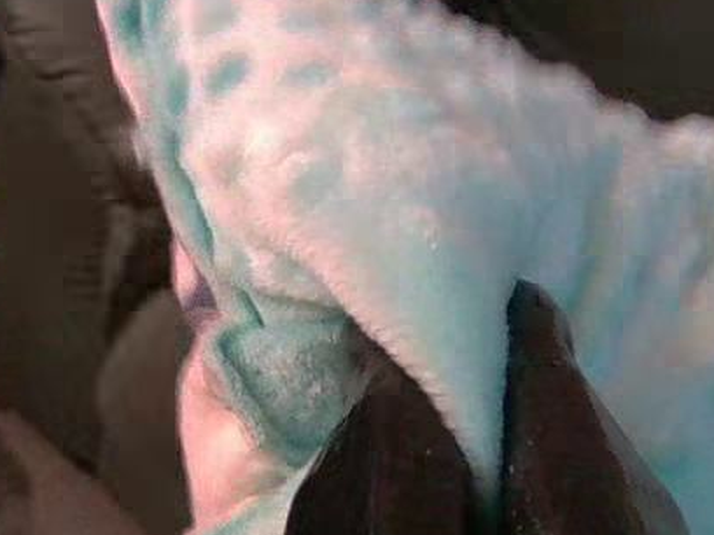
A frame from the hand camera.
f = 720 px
Please give distance of the surface at 408,130 from the surface at 440,333. Measure in mm. A rough figure will do. Tell me briefly.
=> Around 35 mm.
Where along the depth axis is the surface at 560,170, counting from the camera in mm? A rough figure will do. Tell me briefly.
=> The surface at 560,170 sits about 116 mm away.
What is the distance between the surface at 525,504 and the surface at 608,158, measured point to point in mm? A rough figure will do. Tell me briefly.
=> Looks like 84 mm.
